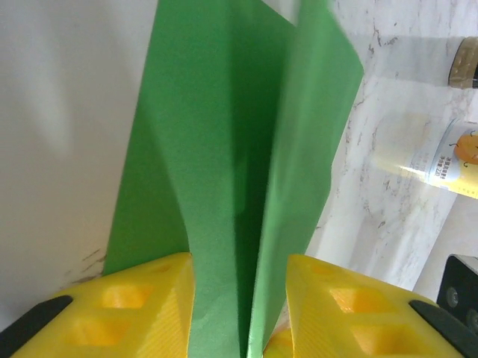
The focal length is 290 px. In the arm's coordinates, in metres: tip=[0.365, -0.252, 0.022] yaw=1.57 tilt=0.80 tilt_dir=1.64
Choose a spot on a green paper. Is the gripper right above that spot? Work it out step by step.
Green paper: at (324, 71)
Going straight down, the gripper lands at: (217, 252)
Error right in the picture ≈ 0.051 m
Error up in the picture ≈ 0.057 m
Picture right, in the arm's axes = (cos(yaw), sin(yaw)) = (cos(1.57), sin(1.57)) = (0.001, 1.000)
Picture up, in the arm's axes = (-sin(yaw), cos(yaw)) = (-1.000, 0.001)
Move = error right × picture right + error up × picture up = 0.051 × (0.001, 1.000) + 0.057 × (-1.000, 0.001) = (-0.057, 0.051) m
Goal = tip + move = (0.365, -0.252) + (-0.057, 0.051) = (0.308, -0.201) m
Distance to move = √((-0.057)² + 0.051²) = 0.076 m
Lined up (within 0.02 m)? 0.076 ≥ 0.02, so no
